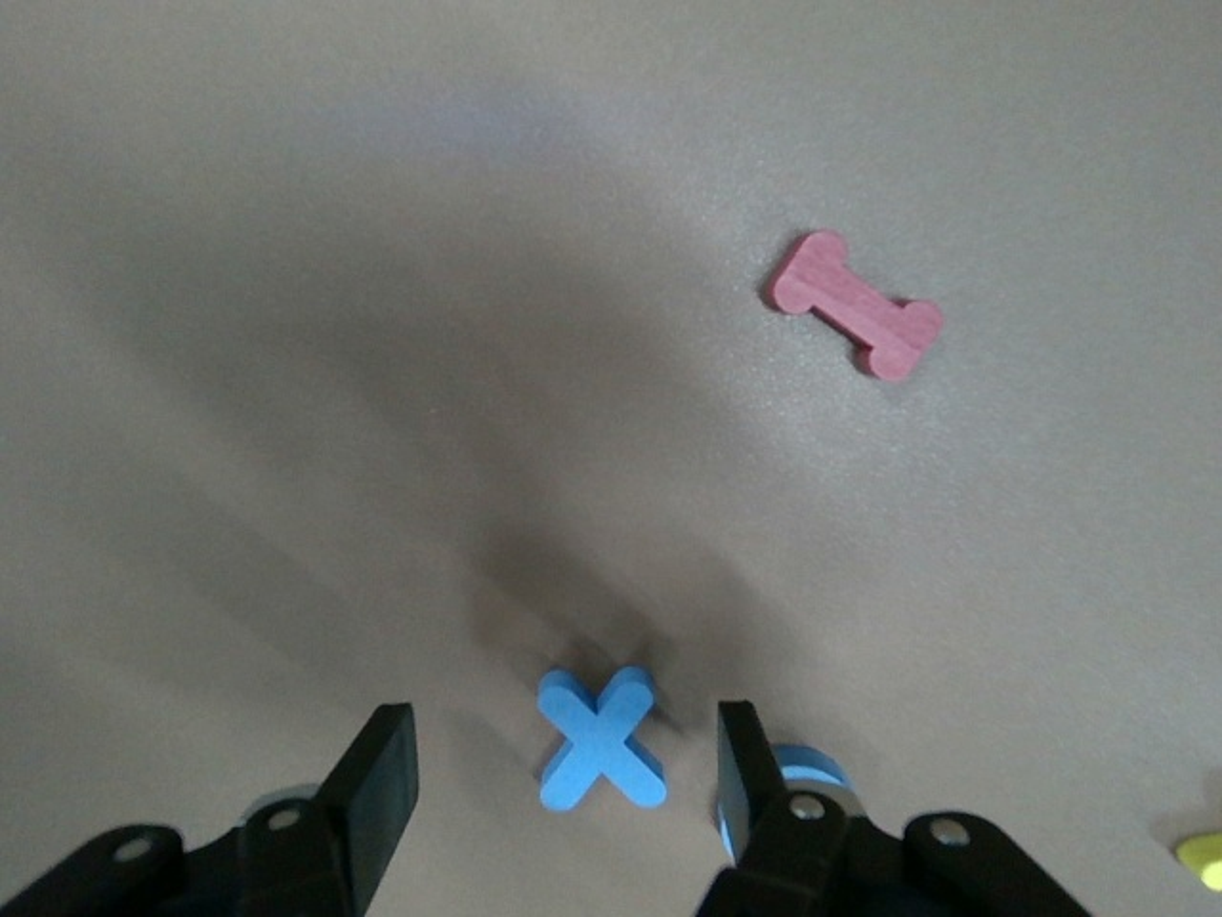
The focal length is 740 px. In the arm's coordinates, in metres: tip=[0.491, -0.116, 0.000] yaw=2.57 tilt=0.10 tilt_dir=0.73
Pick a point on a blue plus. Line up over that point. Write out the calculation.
Blue plus: pixel (600, 746)
Going straight down, the gripper lands at: (566, 730)
Offset right in the image: about 0.007 m
Offset up in the image: about -0.002 m
Image right, in the arm's axes = (cos(yaw), sin(yaw)) = (cos(2.57), sin(2.57)) = (-0.841, 0.541)
Image up, in the arm's axes = (-sin(yaw), cos(yaw)) = (-0.541, -0.841)
Move = offset right * image right + offset up * image up = 0.007 * (-0.841, 0.541) + (-0.002) * (-0.541, -0.841) = (-0.005, 0.005) m
New position = tip + move = (0.491, -0.116) + (-0.005, 0.005) = (0.486, -0.111) m
Length of the move = sqrt((-0.005)^2 + 0.005^2) = 0.007 m
Already lined up (within 0.02 m)? 0.007 < 0.02, so yes
